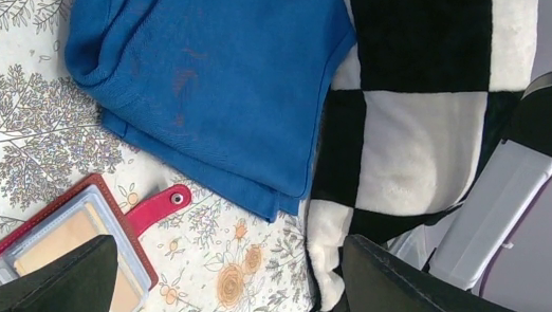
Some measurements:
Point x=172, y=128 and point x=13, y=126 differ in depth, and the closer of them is point x=13, y=126.
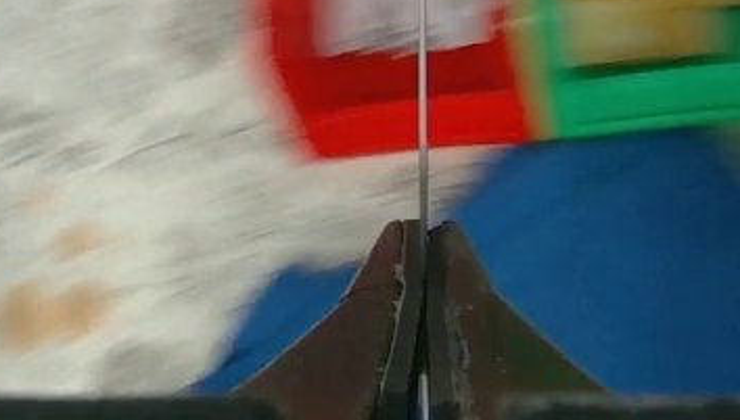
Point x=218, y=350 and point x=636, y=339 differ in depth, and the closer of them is point x=636, y=339.
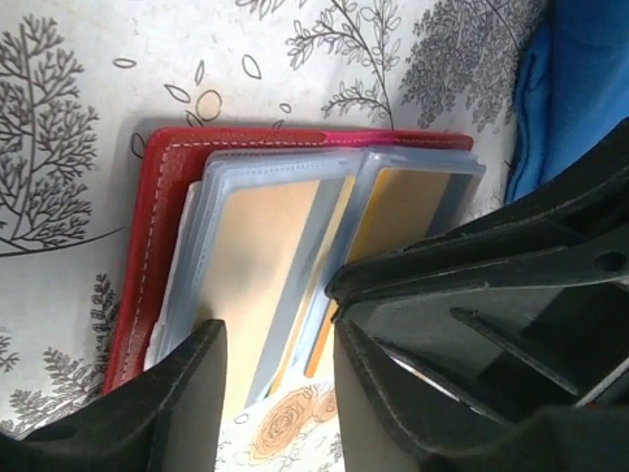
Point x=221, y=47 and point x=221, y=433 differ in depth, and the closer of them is point x=221, y=47.
